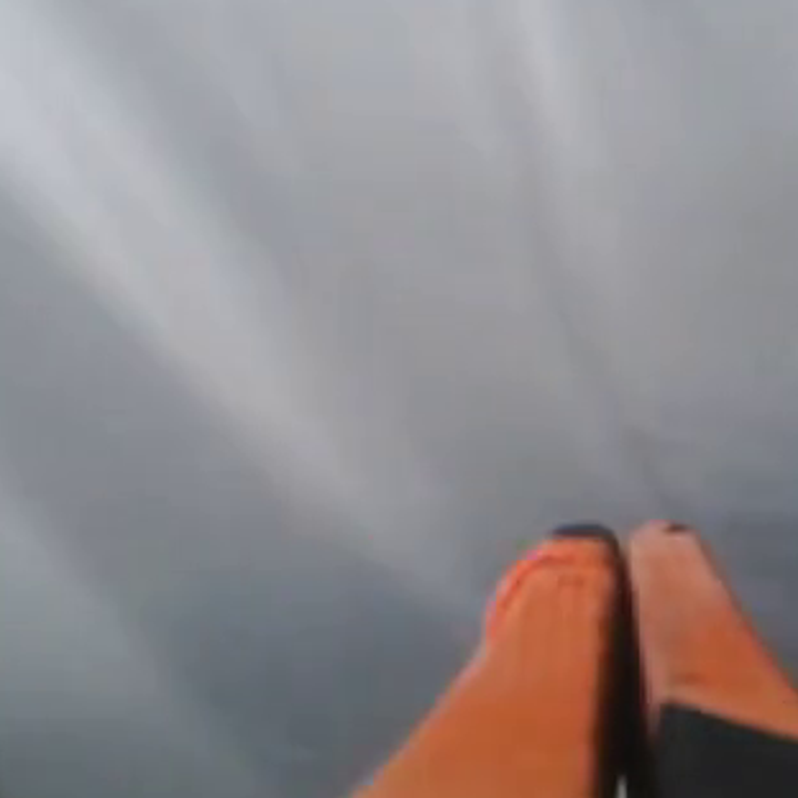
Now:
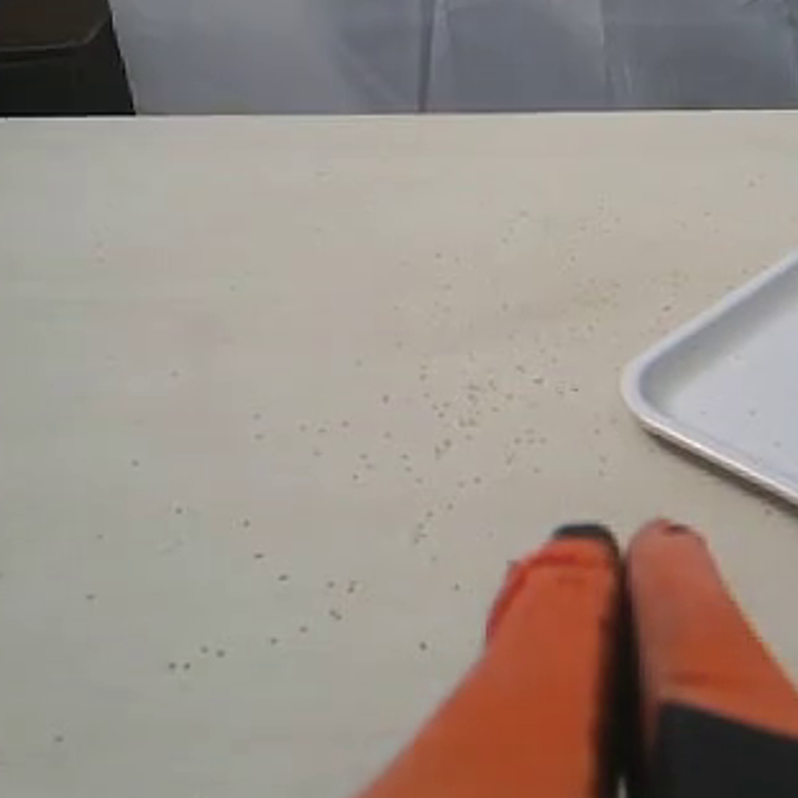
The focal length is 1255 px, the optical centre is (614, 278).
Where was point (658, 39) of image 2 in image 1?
hidden
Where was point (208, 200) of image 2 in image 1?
out of view
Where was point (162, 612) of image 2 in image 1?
out of view
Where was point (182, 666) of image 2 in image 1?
out of view
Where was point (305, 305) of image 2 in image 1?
out of view
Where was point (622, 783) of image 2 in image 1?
on the gripper
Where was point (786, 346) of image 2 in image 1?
out of view
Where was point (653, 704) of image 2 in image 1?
on the gripper
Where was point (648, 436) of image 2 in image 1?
out of view
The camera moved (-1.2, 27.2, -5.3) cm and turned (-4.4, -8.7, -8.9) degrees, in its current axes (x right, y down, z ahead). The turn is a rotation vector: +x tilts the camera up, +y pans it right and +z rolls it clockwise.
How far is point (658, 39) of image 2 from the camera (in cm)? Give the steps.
Match in image 1: hidden, so can't triangulate
Depth by eye ≈ 79.7 cm
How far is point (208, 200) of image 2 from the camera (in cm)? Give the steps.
Match in image 1: out of view, so can't triangulate
Depth by eye ≈ 61.0 cm
